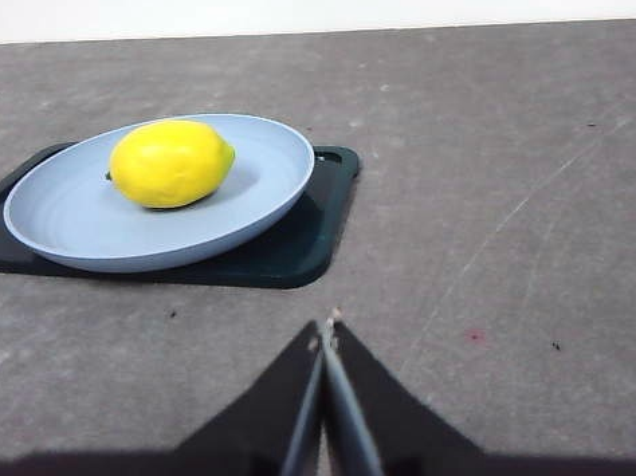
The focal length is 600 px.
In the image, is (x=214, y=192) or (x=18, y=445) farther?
(x=214, y=192)

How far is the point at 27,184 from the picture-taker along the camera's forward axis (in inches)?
16.50

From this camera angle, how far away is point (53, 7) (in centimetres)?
82.8

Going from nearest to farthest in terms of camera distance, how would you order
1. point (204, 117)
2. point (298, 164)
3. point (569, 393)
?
point (569, 393) < point (298, 164) < point (204, 117)

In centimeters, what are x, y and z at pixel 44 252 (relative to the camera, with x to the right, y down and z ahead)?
(-15.6, 0.8, 35.0)

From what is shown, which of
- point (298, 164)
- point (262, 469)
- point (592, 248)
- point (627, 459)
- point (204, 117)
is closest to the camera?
point (262, 469)

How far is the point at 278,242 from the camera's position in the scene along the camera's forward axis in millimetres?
378

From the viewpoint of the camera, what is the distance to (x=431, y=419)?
89 mm

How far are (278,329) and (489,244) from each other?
13.9 centimetres

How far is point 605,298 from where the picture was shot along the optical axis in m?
0.317

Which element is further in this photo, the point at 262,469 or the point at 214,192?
the point at 214,192

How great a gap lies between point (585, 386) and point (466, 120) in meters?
0.294

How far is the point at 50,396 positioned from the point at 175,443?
75 millimetres

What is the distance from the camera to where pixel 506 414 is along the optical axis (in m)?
0.264

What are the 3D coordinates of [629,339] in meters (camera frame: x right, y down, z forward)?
(0.150, 0.049, 0.292)

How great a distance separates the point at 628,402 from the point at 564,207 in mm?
158

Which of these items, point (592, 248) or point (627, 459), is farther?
point (592, 248)

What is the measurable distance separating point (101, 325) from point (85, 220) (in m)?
0.102

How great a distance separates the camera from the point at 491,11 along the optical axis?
72.7 centimetres

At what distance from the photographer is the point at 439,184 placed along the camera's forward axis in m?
0.430

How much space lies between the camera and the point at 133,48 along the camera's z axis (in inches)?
30.90

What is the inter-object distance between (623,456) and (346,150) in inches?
11.59

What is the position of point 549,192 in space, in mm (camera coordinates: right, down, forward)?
(156, -31, 407)
